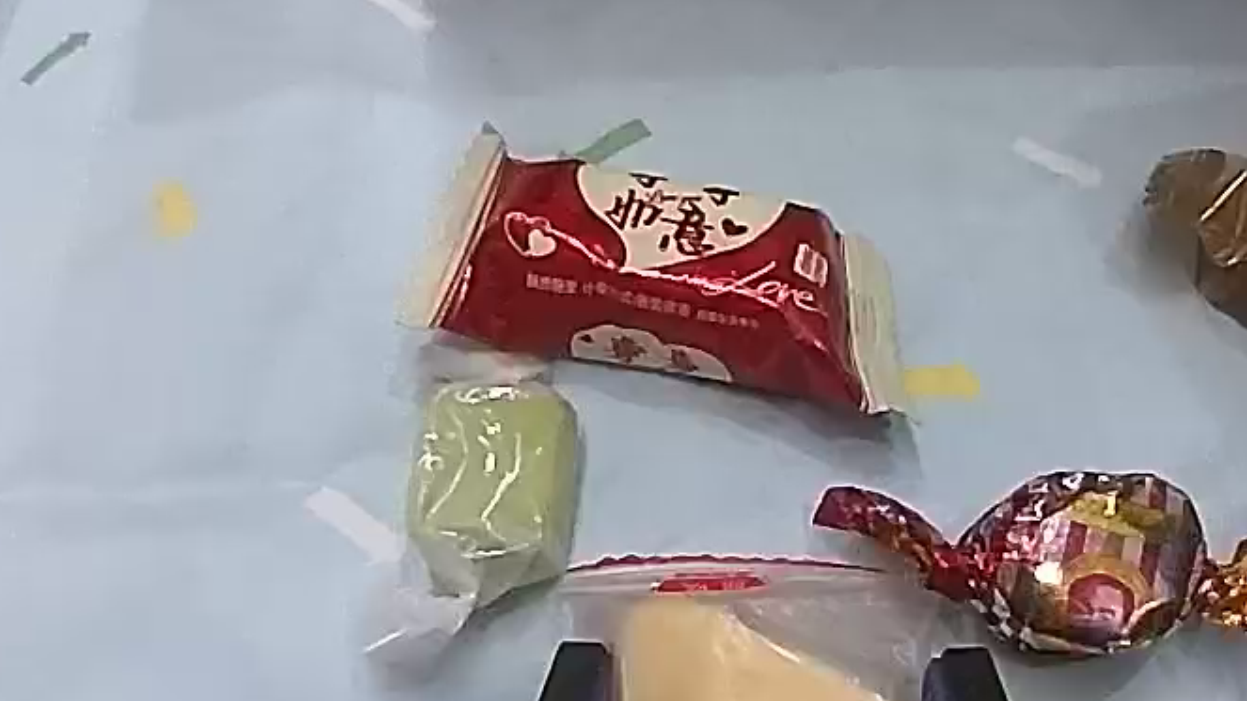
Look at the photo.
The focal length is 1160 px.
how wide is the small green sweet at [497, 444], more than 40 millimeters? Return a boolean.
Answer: False
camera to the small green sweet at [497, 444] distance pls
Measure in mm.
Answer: It's 137 millimeters away.
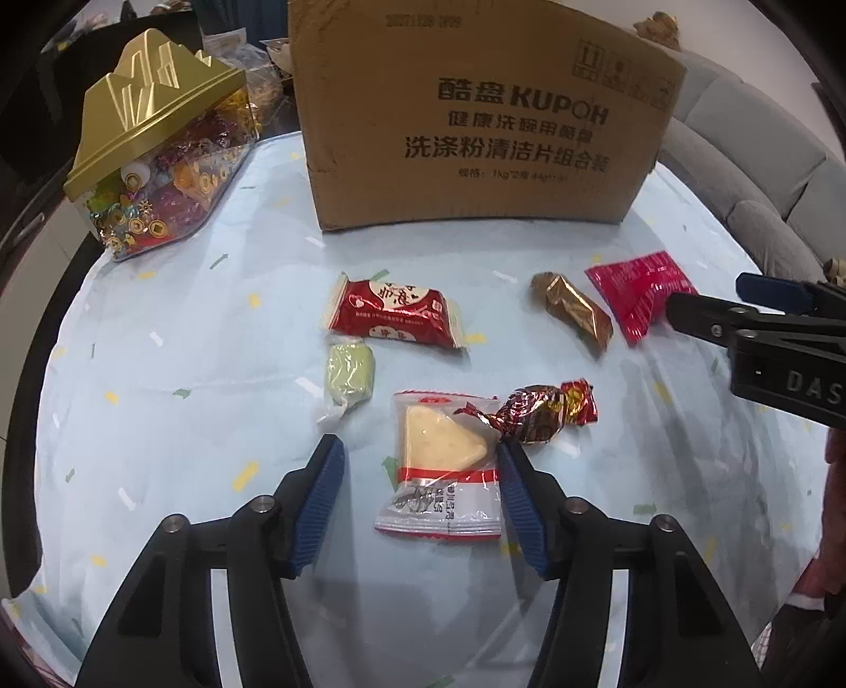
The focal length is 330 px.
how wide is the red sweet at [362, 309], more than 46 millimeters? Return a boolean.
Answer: False
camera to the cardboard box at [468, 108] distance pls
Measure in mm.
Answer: It's 127 millimeters away.
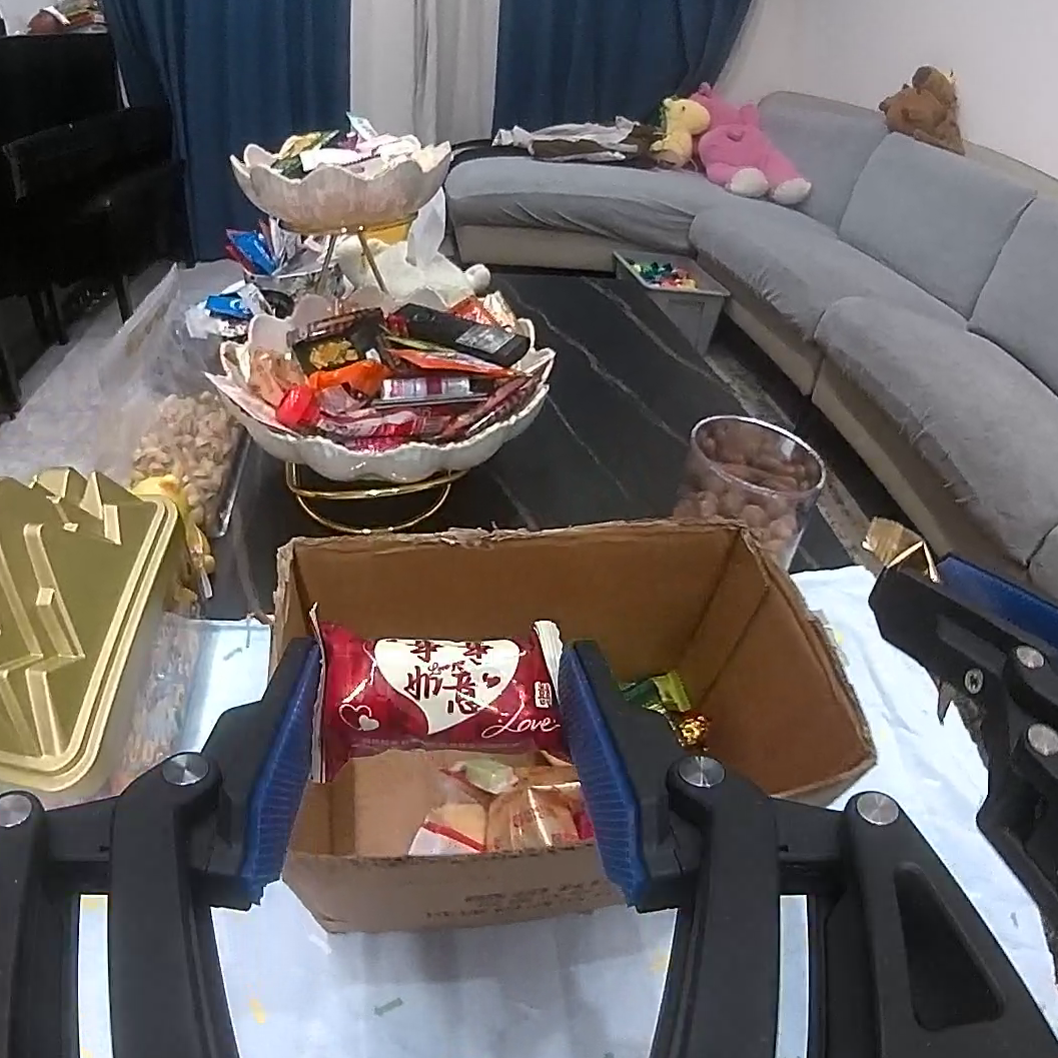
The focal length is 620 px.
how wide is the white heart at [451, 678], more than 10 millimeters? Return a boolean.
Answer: True
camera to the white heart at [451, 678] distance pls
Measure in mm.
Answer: It's 110 millimeters away.
